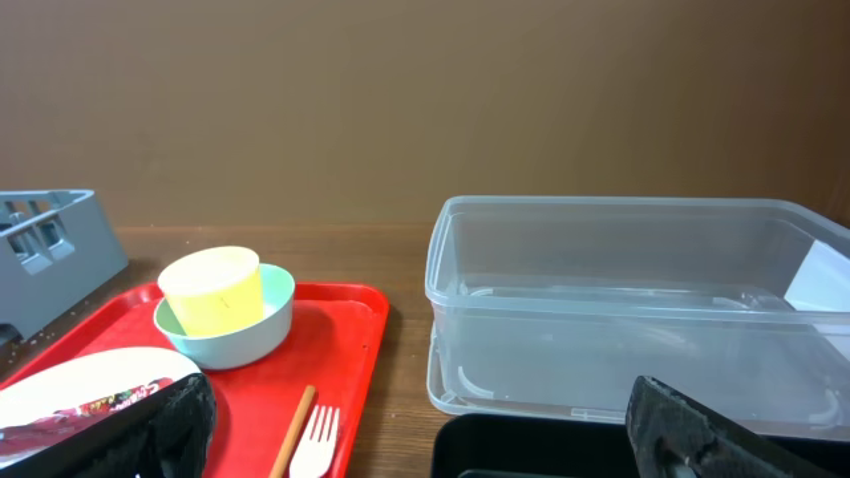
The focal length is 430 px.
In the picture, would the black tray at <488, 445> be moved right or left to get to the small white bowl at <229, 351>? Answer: Left.
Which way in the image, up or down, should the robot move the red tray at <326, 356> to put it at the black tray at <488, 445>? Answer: Down.
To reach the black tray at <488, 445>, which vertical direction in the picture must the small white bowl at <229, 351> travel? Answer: Down.
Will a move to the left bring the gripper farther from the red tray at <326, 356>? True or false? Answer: False.
